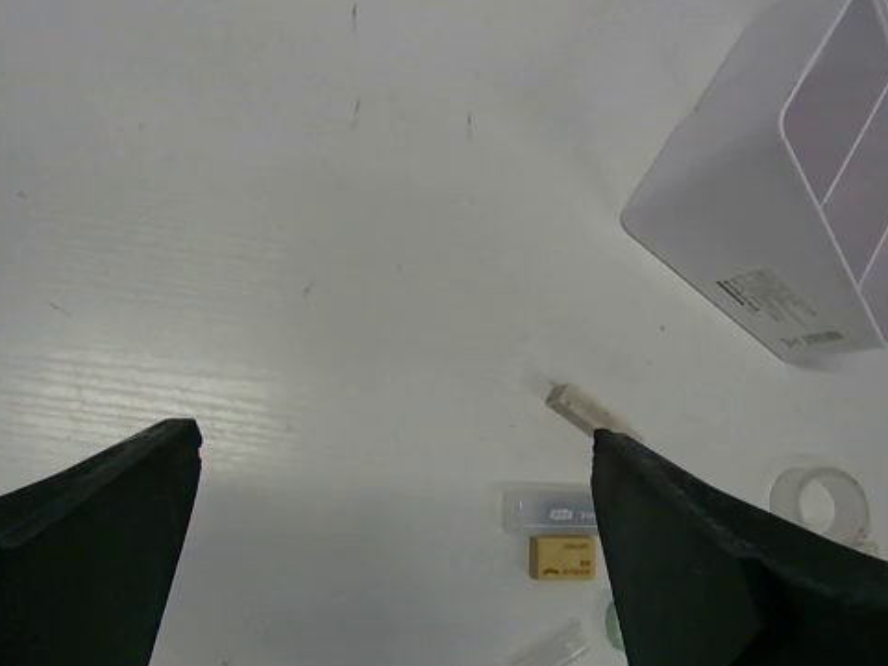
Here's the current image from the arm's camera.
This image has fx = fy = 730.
Left or right: where is the tape roll relative to the jaws?
Answer:
I'd say right.
Determine the axial distance between the fingertips and the tape roll. Use centimetres.
Answer:
11.4 centimetres along the approach axis.
